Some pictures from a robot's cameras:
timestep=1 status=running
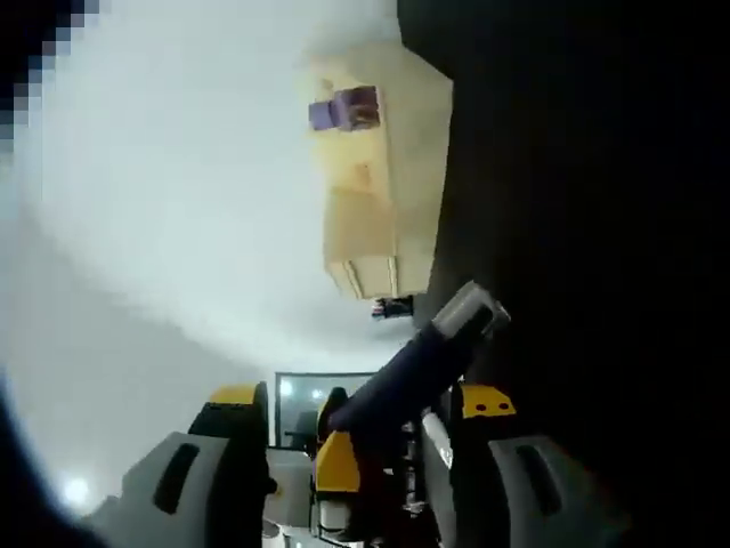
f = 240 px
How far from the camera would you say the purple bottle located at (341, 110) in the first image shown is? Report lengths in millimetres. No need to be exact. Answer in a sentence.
The purple bottle located at (341, 110) in the first image shown lies at roughly 163 millimetres from the camera.

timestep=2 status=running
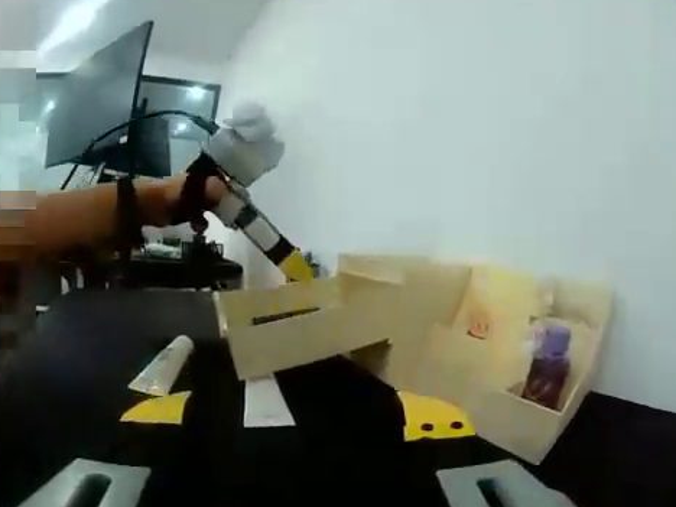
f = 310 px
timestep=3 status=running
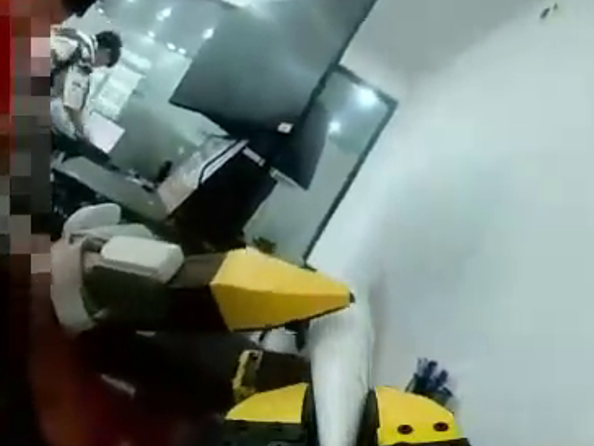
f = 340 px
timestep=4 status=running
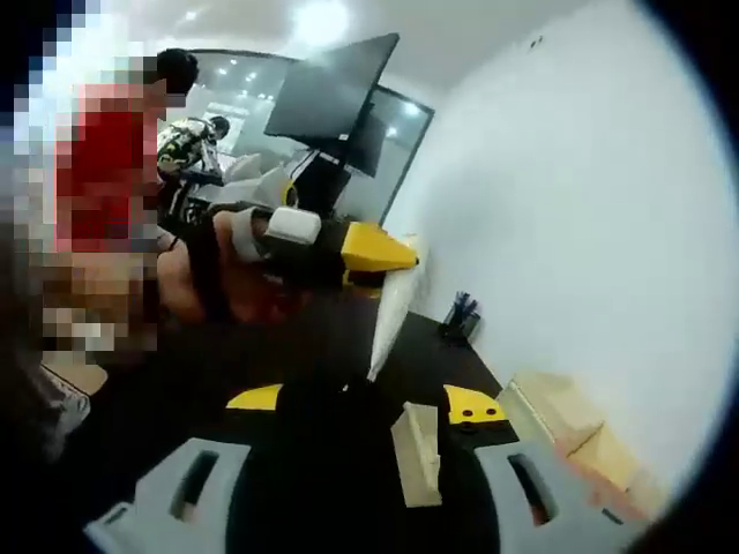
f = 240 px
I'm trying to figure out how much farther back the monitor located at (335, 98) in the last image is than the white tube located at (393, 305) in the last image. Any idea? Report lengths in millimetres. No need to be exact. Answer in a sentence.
Subtracting the depth of the white tube located at (393, 305) in the last image from that of the monitor located at (335, 98) in the last image gives 389 millimetres.

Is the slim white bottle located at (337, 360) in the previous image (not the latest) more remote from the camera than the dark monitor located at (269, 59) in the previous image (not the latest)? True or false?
false

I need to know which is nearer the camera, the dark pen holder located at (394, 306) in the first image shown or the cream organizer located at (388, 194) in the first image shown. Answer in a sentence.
Of the cream organizer located at (388, 194) in the first image shown and the dark pen holder located at (394, 306) in the first image shown, the one nearer the lens is the cream organizer.

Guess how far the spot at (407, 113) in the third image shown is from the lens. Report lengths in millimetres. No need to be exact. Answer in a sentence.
The spot at (407, 113) in the third image shown sits 2187 millimetres from the camera.

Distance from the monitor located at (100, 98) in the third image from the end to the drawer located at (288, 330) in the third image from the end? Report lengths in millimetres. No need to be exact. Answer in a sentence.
The straight-line distance between the drawer located at (288, 330) in the third image from the end and the monitor located at (100, 98) in the third image from the end is 823 millimetres.

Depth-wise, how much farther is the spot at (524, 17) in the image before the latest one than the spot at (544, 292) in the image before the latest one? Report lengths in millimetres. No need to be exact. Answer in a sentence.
The spot at (524, 17) in the image before the latest one is more remote from the camera than the spot at (544, 292) in the image before the latest one by 639 millimetres.

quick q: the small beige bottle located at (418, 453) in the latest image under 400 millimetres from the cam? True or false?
true

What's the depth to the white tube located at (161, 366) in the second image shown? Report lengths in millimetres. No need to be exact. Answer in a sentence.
Relative to the camera, the white tube located at (161, 366) in the second image shown sits at a depth of 275 millimetres.

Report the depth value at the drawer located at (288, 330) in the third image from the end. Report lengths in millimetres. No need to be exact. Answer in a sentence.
From the look of it, the drawer located at (288, 330) in the third image from the end is 284 millimetres from the camera.

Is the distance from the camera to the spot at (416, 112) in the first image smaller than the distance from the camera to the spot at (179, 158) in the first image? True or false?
true

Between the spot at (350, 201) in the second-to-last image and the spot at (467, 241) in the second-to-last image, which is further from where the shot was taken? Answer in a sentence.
Comparing the spot at (467, 241) in the second-to-last image with the spot at (350, 201) in the second-to-last image, the object at greater depth is the spot at (350, 201) in the second-to-last image.

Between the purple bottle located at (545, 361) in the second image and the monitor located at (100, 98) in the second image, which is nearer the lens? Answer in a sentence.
The nearer to the camera, of the monitor located at (100, 98) in the second image and the purple bottle located at (545, 361) in the second image, is the purple bottle.

